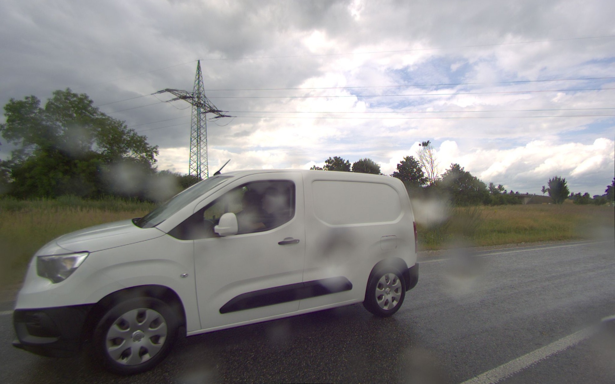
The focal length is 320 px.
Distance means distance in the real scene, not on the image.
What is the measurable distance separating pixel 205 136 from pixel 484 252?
2103 inches

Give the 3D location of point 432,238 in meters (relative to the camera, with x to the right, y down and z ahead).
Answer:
(1.70, 0.59, 4.37)

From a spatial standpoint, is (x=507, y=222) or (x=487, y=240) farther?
(x=507, y=222)

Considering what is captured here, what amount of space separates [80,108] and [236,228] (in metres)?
46.1

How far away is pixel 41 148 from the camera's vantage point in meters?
32.9

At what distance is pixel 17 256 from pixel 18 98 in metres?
38.6

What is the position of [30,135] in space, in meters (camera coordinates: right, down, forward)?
(-28.52, -5.78, 32.24)

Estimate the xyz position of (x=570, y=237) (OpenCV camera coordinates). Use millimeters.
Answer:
(10497, 1685, 12706)

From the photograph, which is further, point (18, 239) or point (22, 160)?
point (22, 160)

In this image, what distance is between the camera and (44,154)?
33183mm

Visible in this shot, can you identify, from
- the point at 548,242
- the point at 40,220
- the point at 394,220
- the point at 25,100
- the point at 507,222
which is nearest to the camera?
the point at 394,220

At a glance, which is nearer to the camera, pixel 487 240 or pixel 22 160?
pixel 487 240

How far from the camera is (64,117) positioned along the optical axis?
34542mm

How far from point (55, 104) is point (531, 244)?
147 ft

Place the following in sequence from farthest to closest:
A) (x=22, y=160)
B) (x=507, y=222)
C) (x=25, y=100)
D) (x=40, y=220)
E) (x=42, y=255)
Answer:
1. (x=25, y=100)
2. (x=22, y=160)
3. (x=507, y=222)
4. (x=40, y=220)
5. (x=42, y=255)

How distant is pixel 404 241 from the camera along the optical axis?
4.07 m

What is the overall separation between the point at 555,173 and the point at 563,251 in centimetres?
6067

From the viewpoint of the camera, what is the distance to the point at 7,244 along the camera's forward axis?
7.84 m

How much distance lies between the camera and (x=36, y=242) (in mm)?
8085

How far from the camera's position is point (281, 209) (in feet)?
10.8

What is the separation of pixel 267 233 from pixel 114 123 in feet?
151

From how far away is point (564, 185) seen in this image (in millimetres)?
64345

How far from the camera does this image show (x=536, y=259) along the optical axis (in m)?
7.85
